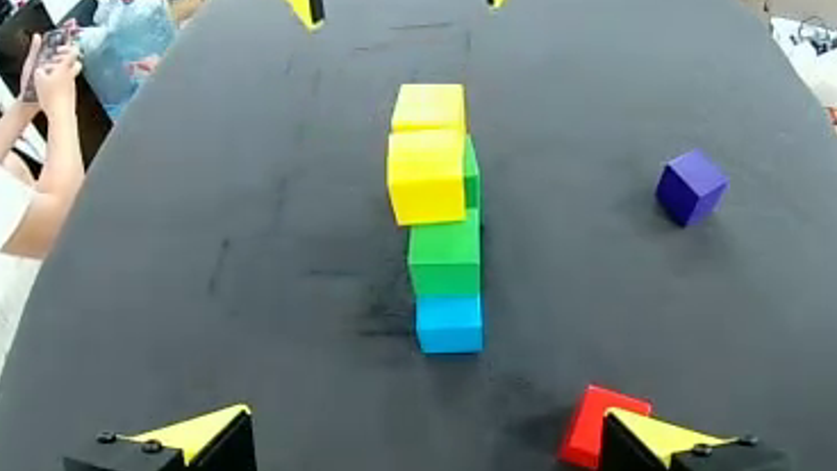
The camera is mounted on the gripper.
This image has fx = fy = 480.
Query: After a quarter turn clockwise of the image, which of the blue cube at (451, 321) or the purple cube at (692, 185) lies closer to the left edge?
Result: The blue cube.
Query: Zoomed in at the top of this image and scrolling down, which of the purple cube at (692, 185) or the blue cube at (451, 321) comes into view first?
Result: The purple cube.
Query: For someone opposite the camera, to bring the purple cube at (692, 185) closer to the yellow cube at (426, 160), should I say move it to your right or left?
Result: Right.
Query: If someone viewed this photo upside down, would the yellow cube at (426, 160) look higher than the green cube at (444, 258) to them?
Result: No.
Query: So that the arms' paths don't cross, which object should the left-hand arm in the image handle, the green cube at (444, 258) or the purple cube at (692, 185)?
Result: The green cube.
